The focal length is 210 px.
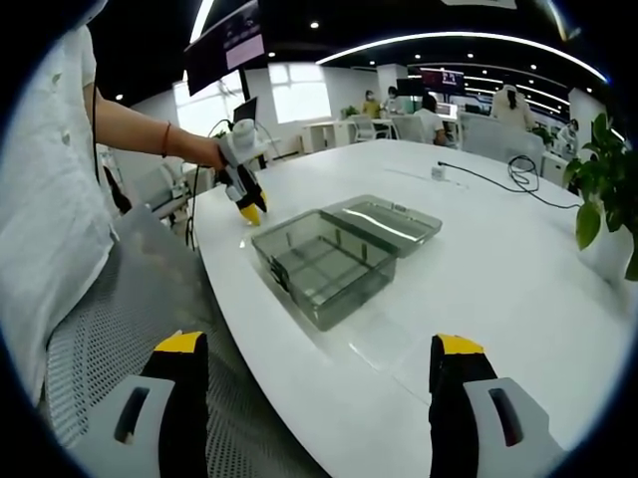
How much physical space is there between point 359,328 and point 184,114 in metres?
5.302

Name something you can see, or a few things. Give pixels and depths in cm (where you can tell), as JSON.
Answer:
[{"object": "faint clear sheet", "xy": [394, 343]}, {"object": "box", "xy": [324, 264], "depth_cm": 29.2}]

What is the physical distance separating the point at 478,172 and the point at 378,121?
3.243m

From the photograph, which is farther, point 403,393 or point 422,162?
point 422,162

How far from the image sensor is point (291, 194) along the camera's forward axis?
0.545 metres

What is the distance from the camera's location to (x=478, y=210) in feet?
1.166

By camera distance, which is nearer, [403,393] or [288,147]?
[403,393]

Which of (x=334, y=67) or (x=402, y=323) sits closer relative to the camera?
(x=402, y=323)

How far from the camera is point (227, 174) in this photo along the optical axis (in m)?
0.346

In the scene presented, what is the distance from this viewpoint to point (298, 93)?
444.4 centimetres

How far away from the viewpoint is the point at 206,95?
339.4cm

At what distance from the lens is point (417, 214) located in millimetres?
314

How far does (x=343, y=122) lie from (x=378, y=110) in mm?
1064

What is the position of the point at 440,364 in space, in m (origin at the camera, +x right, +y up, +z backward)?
(0.052, -0.053, -0.069)

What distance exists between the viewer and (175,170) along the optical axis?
2928mm

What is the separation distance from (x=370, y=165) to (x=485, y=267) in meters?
0.554

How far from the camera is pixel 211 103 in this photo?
11.606 feet

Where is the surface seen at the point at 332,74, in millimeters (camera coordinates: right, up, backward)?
(356, 4807, -4565)
